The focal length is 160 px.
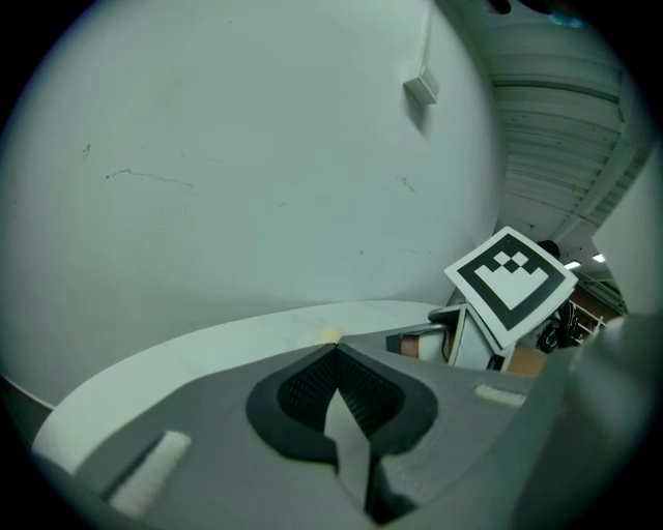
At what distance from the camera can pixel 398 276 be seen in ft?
1.476

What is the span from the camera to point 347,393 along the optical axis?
0.300 feet

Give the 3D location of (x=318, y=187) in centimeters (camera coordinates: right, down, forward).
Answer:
(-2.2, -12.8, 23.3)

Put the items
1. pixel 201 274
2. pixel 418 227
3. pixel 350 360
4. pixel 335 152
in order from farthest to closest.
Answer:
1. pixel 418 227
2. pixel 335 152
3. pixel 201 274
4. pixel 350 360

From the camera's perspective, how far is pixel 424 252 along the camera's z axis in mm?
482

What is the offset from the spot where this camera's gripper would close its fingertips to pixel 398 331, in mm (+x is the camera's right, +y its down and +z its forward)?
(44, -2, 4)

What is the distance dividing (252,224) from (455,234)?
2.550ft

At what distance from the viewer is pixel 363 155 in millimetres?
246

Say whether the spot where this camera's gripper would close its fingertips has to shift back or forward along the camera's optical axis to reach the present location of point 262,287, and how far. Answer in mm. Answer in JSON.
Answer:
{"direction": "forward", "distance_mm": 138}

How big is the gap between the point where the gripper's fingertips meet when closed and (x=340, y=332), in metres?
0.099

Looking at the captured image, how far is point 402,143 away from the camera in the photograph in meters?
0.275

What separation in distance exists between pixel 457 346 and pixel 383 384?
5.1cm

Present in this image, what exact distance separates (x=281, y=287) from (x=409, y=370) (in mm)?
240

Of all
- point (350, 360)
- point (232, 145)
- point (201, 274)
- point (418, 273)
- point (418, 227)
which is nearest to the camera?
point (350, 360)

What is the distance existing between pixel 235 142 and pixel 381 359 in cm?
27.5

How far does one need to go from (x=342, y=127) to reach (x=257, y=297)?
321mm

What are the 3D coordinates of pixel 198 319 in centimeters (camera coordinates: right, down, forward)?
(-22.2, 8.6, 20.4)

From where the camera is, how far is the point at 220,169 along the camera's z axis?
15.5 cm

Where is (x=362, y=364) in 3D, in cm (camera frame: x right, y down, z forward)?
(1.7, 5.5, 7.9)

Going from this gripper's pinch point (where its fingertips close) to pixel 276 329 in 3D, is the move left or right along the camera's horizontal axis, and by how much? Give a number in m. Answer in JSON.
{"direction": "left", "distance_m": 0.093}

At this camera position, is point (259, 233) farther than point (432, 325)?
Yes

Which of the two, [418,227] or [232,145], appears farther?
[418,227]

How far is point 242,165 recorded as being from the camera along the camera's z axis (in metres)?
0.168

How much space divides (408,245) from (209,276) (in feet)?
1.525

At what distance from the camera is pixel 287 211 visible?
0.736 feet

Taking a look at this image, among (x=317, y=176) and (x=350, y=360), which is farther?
(x=317, y=176)

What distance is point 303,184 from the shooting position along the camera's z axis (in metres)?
0.219
